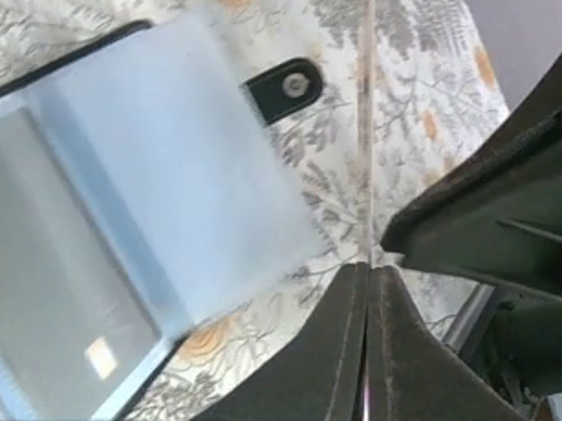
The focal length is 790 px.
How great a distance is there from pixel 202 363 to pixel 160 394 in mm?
25

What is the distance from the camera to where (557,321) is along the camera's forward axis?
475 millimetres

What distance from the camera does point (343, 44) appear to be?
0.46m

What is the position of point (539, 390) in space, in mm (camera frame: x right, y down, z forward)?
(165, 115, 490)

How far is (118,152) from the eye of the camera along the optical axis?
271mm

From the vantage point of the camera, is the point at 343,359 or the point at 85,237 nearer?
the point at 343,359

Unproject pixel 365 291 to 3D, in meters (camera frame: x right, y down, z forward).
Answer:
(0.013, 0.013, 0.123)

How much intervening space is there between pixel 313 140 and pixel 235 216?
0.10 m

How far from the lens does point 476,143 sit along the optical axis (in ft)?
1.98

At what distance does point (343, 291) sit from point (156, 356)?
0.493 ft

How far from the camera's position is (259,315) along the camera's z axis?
1.072 ft

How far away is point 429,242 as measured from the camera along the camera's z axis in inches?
9.99

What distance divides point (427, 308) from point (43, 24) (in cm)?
27.1

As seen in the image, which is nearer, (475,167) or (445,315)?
(475,167)

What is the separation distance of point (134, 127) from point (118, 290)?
6.0 cm

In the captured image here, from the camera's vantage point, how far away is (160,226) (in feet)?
0.91

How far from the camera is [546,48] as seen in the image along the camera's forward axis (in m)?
0.73

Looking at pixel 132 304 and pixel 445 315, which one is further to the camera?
pixel 445 315

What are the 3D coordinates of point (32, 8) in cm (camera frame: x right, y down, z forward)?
(-8.3, -6.8, 27.4)

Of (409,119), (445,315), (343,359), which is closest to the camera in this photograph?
(343,359)

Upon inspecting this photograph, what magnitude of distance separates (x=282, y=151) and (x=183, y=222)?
10.0 centimetres

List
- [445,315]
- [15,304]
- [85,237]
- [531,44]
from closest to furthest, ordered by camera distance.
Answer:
1. [15,304]
2. [85,237]
3. [445,315]
4. [531,44]

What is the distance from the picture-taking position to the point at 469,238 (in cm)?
25.9
